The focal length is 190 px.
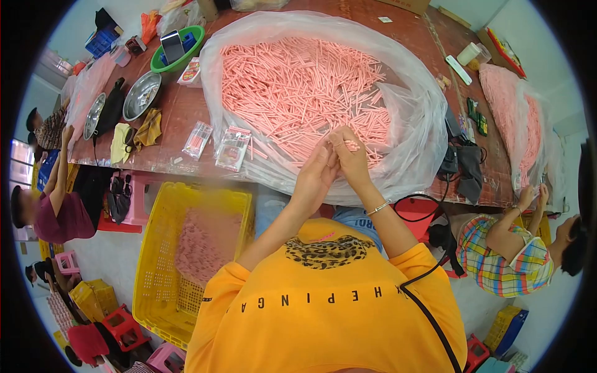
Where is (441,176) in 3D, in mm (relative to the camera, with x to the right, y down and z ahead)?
(401, -31, 444)

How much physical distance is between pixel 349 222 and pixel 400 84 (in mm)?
472

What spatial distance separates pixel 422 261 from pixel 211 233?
777mm

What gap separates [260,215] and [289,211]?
264 mm

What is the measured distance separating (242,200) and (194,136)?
10.45 inches

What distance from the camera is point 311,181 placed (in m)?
0.33

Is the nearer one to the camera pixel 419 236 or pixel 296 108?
pixel 296 108

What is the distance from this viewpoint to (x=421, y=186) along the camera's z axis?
0.40 metres

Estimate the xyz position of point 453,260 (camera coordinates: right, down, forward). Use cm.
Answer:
(72.9, 35.7, 66.0)

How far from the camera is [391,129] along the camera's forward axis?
0.42 meters

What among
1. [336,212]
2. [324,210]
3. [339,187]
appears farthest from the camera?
[324,210]

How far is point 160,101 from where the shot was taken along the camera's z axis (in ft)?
1.55

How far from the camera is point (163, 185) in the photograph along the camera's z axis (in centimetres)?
59.9

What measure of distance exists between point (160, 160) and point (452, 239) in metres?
1.21

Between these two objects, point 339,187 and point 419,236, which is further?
point 419,236

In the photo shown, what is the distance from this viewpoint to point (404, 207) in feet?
2.22

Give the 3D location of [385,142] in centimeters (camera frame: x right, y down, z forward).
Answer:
(20.9, -11.3, 44.3)

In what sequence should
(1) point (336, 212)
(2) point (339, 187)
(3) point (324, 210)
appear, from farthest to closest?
1. (3) point (324, 210)
2. (1) point (336, 212)
3. (2) point (339, 187)

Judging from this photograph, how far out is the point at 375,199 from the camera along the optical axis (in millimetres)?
348

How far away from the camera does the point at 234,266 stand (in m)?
0.34

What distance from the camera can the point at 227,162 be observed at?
0.45 metres

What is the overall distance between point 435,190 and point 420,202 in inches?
10.34
